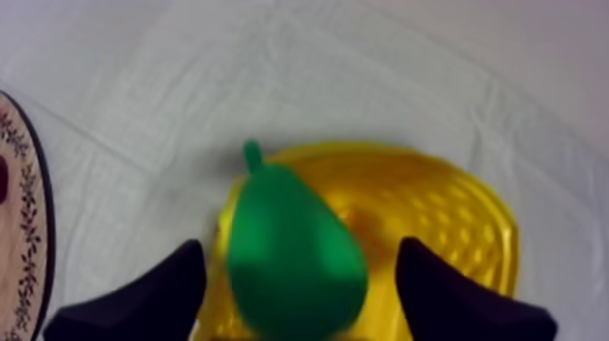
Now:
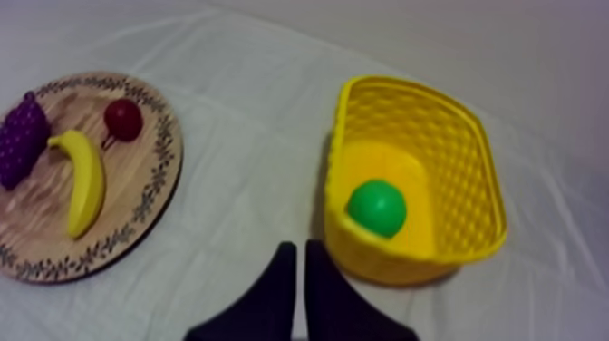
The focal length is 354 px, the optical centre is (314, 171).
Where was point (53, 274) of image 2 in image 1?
out of view
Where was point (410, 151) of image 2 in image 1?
[394, 215]
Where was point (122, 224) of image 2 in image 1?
[9, 329]
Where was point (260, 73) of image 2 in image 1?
[164, 53]
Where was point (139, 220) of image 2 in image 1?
[22, 327]
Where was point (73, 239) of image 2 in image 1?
out of view
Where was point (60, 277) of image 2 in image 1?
out of view
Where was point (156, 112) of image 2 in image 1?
[19, 157]
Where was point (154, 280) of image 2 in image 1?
out of view
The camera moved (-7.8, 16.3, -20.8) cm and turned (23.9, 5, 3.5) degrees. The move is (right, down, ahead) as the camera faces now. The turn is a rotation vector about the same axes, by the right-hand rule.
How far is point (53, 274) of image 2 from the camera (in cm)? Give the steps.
Match in image 1: out of view, so can't triangulate
Depth ≈ 25.9 cm
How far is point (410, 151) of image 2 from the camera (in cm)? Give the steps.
Match in image 1: (394, 215)
Lens distortion: small
Corrected for the turn = (394, 215) rotated by (-23.9, -5, -3.5) degrees = (379, 376)
Shift in y = 376 − 151 = 225 px
Pixels from centre = 376 − 171 = 205 px
Depth = (focal length × move down − pixels from centre × move ahead) / shift = (354 × 16.3 − 205 × (-20.8)) / 225 = (5770.2 − (-4264)) / 225 = 10034.2 / 225 = 44.6 cm
